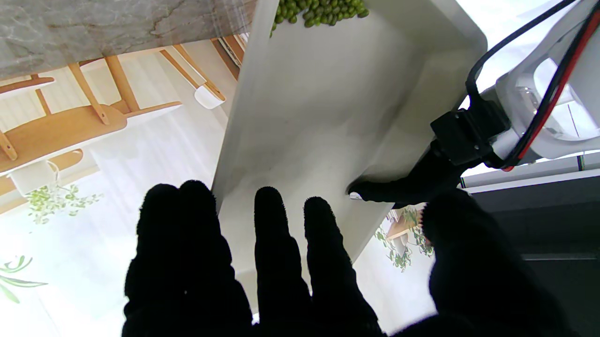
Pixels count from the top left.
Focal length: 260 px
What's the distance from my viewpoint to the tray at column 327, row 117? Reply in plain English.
That's 8.9 inches.
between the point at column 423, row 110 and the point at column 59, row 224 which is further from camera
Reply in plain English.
The point at column 59, row 224 is farther.
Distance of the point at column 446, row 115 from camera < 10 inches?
yes
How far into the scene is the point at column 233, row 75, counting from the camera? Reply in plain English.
I'd say 20.9 inches.
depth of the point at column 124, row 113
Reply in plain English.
About 16.0 inches from the camera.
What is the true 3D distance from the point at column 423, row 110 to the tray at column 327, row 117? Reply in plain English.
Estimated: 4.5 inches.
